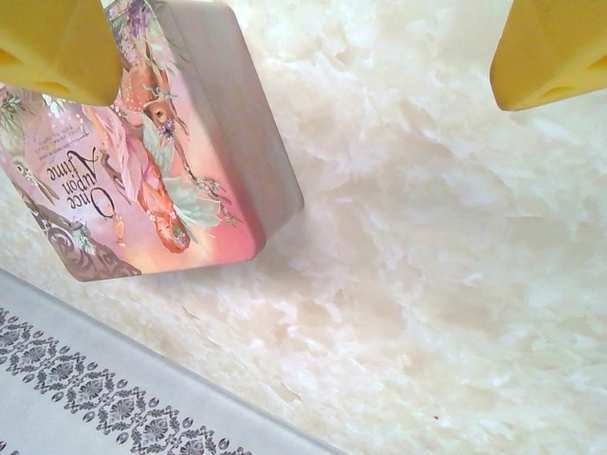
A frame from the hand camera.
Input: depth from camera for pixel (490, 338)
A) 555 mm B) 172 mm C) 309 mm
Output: C
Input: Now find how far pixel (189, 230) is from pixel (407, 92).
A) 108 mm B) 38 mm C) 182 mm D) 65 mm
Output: C
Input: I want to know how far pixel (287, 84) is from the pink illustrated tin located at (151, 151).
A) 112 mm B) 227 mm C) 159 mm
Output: A
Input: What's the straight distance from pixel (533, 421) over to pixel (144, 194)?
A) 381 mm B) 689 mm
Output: A
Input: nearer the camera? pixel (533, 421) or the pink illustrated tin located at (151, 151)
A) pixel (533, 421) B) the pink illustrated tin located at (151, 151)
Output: B
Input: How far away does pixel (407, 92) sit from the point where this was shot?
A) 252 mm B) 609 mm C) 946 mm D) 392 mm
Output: A
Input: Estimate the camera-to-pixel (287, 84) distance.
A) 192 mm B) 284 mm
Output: B
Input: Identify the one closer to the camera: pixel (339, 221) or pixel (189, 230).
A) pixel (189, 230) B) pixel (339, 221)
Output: A
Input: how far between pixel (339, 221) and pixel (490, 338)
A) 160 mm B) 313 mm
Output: A
